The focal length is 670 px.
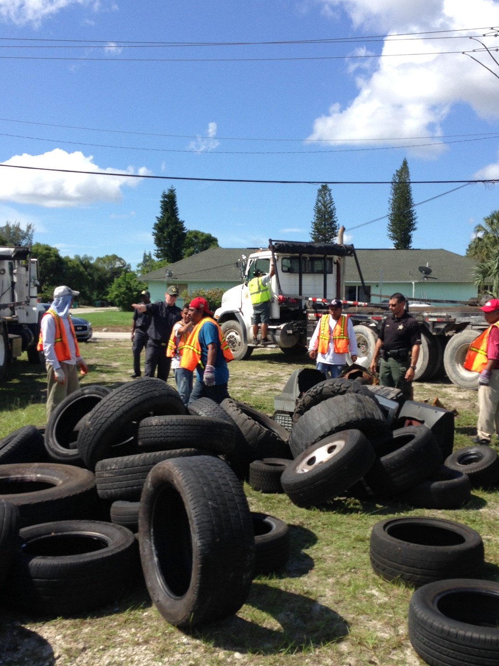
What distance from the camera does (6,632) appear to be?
368 cm

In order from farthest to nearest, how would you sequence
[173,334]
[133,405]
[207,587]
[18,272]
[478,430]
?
[18,272] > [173,334] > [478,430] > [133,405] > [207,587]

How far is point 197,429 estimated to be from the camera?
514 cm

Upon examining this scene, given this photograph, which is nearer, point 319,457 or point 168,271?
point 319,457

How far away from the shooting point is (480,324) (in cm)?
1295

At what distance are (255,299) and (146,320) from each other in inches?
212

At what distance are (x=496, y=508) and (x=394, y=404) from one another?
1.73 m

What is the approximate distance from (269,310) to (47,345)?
9.40 metres

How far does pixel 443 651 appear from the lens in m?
3.21

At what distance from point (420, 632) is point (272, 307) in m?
13.8

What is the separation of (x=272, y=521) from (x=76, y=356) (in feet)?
14.7

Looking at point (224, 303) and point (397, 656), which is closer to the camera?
point (397, 656)

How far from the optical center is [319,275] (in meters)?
17.9

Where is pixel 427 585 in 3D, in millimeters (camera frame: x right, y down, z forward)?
(998, 1418, 3704)

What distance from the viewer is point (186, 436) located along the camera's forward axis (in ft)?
16.8

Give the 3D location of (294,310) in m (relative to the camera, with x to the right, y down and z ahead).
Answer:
(1.17, -0.57, 17.22)

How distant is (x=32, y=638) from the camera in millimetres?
3618

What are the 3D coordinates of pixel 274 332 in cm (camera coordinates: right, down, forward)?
(64, -2, 1667)

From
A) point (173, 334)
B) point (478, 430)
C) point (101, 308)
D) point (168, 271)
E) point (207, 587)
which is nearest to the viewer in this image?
point (207, 587)

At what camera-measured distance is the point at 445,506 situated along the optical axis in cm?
577

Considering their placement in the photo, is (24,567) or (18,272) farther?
(18,272)

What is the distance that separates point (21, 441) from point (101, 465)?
1.43 m

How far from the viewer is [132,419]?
17.8 ft
